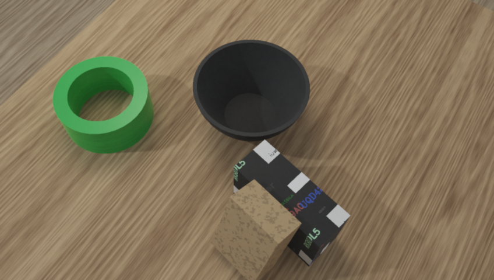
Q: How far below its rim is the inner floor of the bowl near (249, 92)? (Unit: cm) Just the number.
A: 6.3
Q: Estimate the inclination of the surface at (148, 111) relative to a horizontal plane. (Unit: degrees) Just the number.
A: 90
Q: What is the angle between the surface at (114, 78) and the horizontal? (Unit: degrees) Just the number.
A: 90
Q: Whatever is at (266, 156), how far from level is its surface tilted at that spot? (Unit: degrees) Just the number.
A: 0
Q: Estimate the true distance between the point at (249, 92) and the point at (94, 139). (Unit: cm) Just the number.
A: 19.9
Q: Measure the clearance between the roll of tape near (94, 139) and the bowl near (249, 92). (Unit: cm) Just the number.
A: 5.6
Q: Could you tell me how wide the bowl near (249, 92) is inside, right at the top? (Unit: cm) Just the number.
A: 12.4
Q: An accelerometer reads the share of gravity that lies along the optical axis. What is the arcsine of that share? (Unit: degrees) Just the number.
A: 61
